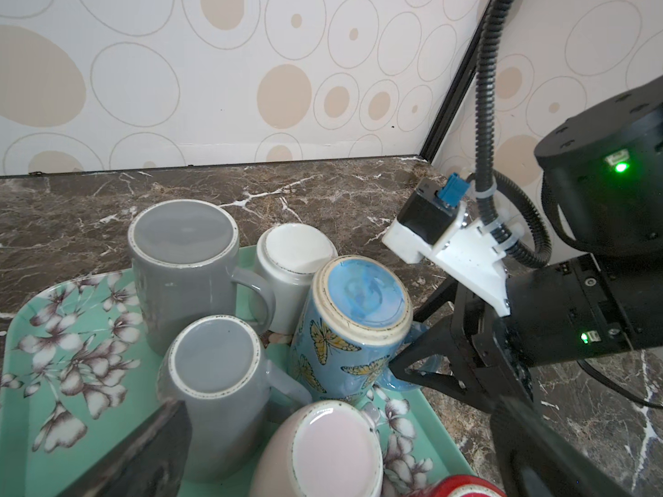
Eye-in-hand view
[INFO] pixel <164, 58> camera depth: 42.2 cm
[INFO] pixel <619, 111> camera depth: 14.2 cm
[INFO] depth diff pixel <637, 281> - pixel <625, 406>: -22.7 cm
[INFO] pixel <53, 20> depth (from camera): 34.9 cm
